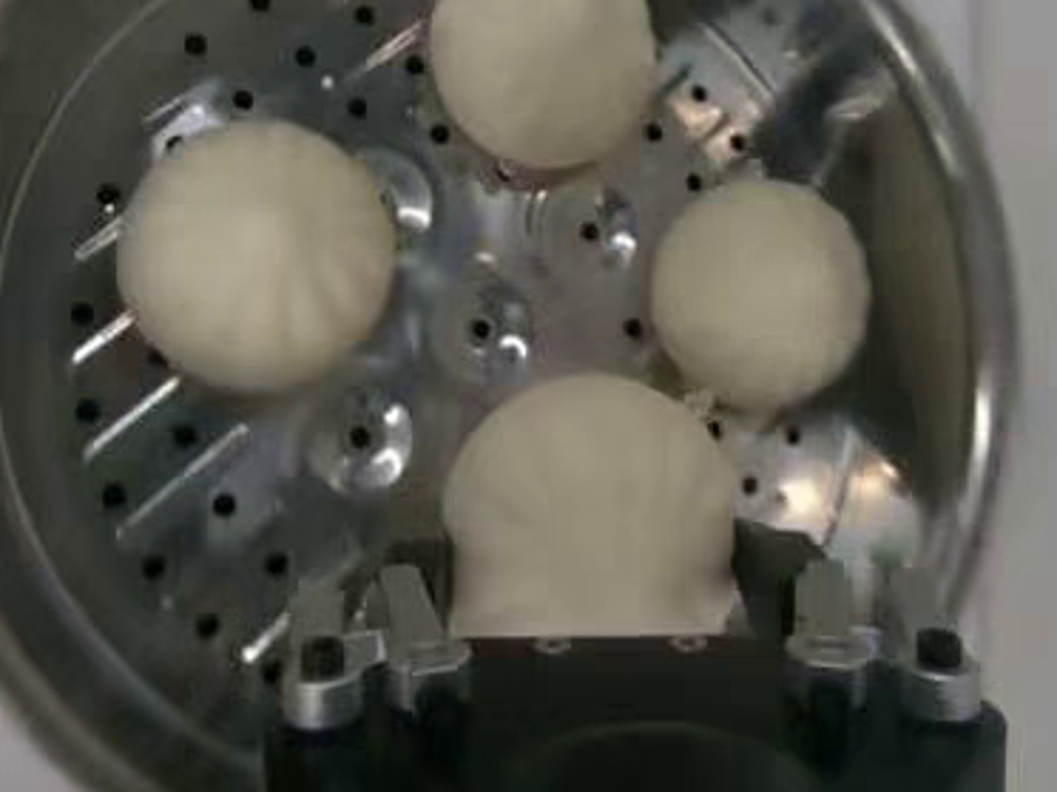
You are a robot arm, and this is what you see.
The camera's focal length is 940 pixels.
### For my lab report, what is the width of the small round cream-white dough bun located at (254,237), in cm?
Roughly 7.1 cm

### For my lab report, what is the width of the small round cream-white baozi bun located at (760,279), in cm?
Roughly 6.8 cm

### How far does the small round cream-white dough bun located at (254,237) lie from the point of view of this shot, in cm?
Roughly 24.2 cm

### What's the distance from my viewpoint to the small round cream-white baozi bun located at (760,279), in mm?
Roughly 281 mm

